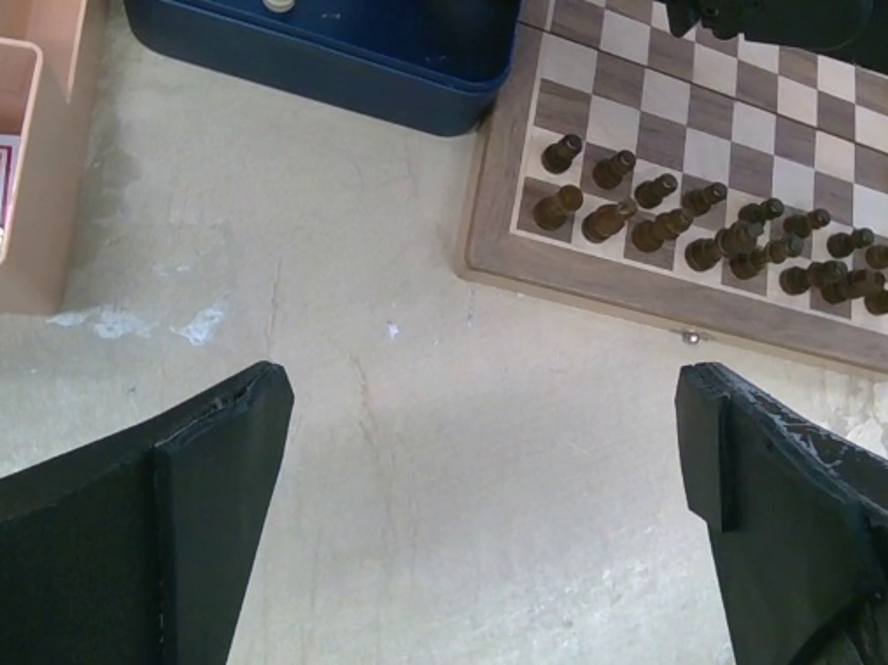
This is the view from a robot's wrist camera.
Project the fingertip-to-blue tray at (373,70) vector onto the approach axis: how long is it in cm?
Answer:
22.2 cm or so.
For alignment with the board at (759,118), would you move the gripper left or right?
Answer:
Should be right.
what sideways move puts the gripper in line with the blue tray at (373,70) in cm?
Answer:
Best guess: 6.6 cm left.
